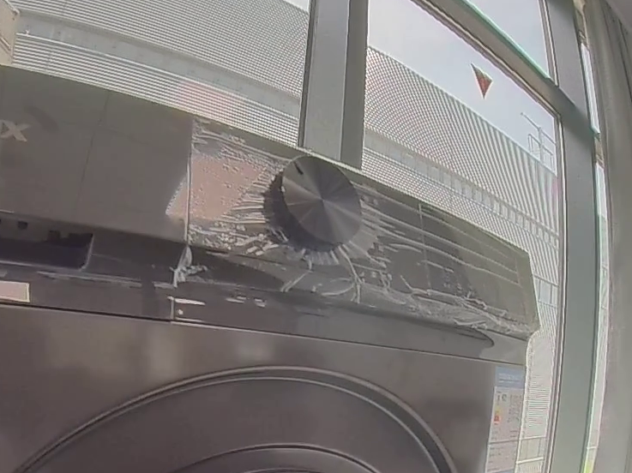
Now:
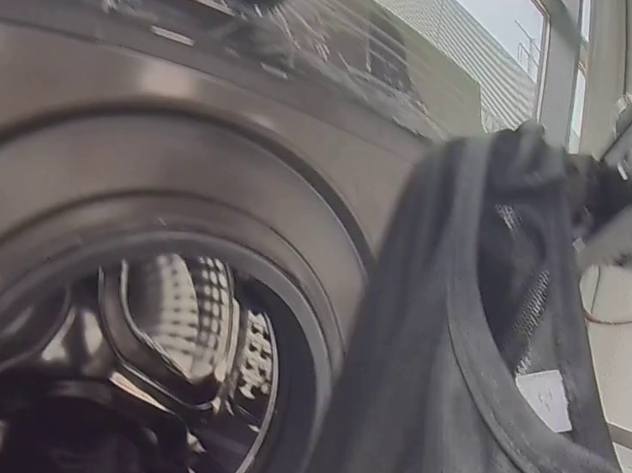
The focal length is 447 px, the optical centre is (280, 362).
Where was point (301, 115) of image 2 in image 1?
[370, 347]
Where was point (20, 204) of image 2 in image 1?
out of view
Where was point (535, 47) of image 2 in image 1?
[551, 145]
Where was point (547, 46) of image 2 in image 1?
[562, 145]
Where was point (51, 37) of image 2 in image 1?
[125, 322]
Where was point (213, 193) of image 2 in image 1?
[293, 442]
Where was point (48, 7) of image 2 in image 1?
[119, 290]
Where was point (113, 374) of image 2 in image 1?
out of view
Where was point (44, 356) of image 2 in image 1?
out of view
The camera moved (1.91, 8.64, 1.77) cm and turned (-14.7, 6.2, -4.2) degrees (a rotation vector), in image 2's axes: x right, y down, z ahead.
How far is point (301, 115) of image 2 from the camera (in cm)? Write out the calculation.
Match in image 1: (370, 347)
Lens distortion: too large to triangulate
Depth ≈ 28.9 cm
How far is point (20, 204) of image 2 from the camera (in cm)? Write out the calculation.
Match in image 1: out of view, so can't triangulate
Depth ≈ 21.0 cm
